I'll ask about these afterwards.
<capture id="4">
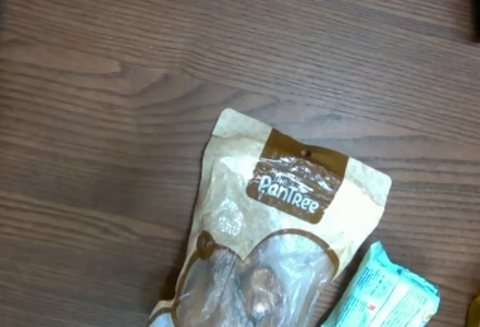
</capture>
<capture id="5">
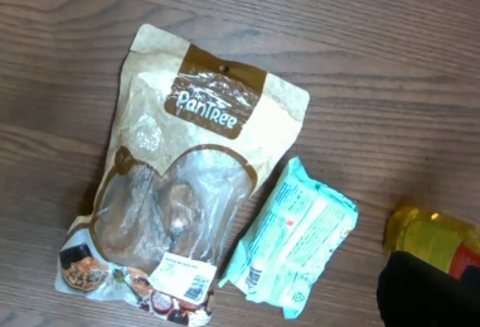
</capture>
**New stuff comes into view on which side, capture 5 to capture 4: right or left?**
Left.

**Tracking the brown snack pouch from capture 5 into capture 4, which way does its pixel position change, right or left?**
Right.

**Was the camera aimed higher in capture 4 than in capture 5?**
Yes.

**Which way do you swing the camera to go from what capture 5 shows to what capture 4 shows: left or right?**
Left.

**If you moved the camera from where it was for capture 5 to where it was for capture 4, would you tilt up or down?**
Up.

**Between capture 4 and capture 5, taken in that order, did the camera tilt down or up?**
Down.

